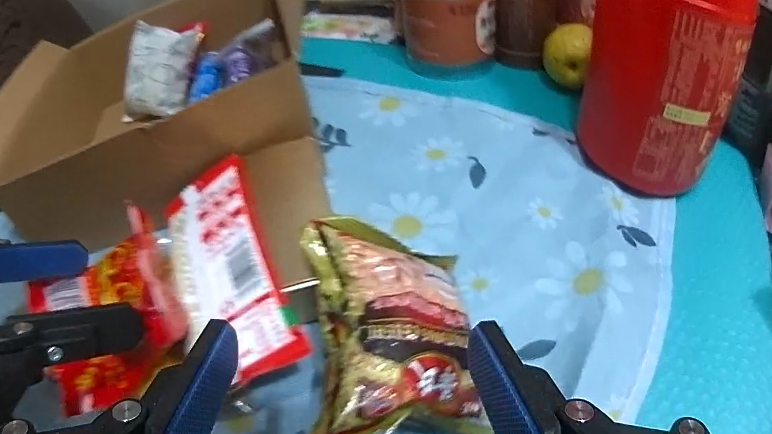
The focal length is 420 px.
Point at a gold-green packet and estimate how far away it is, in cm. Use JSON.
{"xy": [395, 326], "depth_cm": 14.2}
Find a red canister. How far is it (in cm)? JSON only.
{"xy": [667, 55], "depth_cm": 15.4}
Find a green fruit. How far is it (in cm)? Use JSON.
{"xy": [567, 55], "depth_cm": 27.8}
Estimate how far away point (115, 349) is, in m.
0.126
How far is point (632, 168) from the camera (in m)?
0.208
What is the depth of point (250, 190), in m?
0.223
